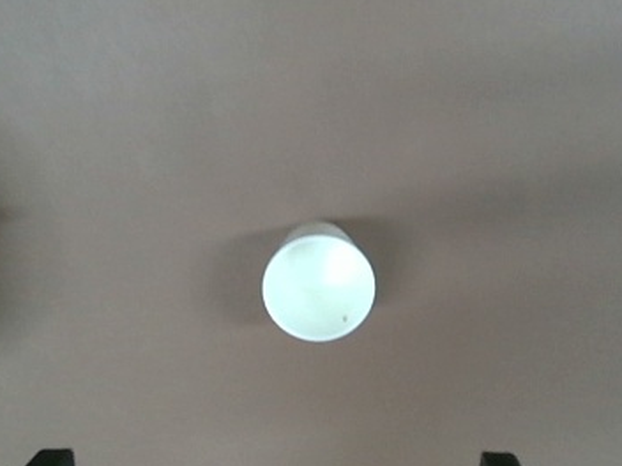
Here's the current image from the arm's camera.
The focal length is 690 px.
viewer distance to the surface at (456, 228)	554 millimetres
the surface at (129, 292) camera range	561 millimetres
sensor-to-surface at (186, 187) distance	539 millimetres
